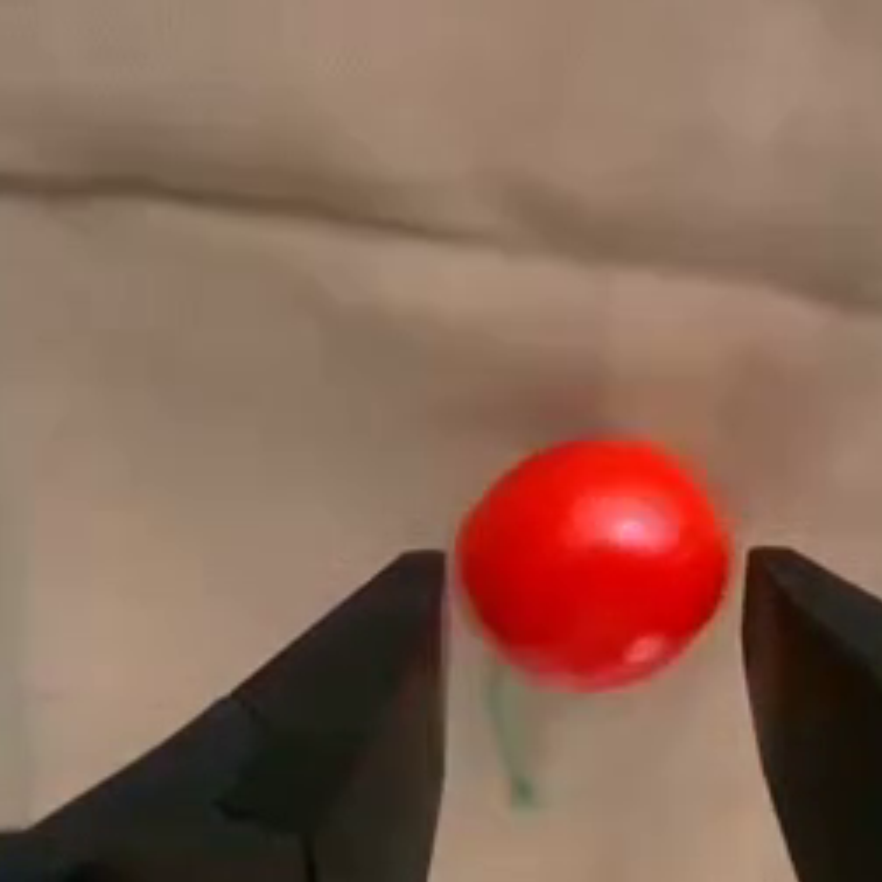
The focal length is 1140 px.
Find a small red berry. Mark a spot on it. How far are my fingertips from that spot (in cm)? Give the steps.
Where the fingertips would meet: pixel (609, 596), depth ≈ 10.9 cm
Small red berry: pixel (593, 558), depth ≈ 10.1 cm
Ahead = object depth - fingertip depth = 10.1 - 10.9 = -0.8 cm
Right of the fingertips ≈ -0.2 cm
Down from the fingertips ≈ -0.5 cm
Distance = √(ahead² + right² + down²) = √((-0.8)² + (-0.2)² + (-0.5)²) = 1.0 cm
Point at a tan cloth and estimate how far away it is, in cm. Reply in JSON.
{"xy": [411, 85], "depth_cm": 10.3}
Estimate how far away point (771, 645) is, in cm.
9.6
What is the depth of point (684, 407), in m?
0.117
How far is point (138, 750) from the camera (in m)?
0.148
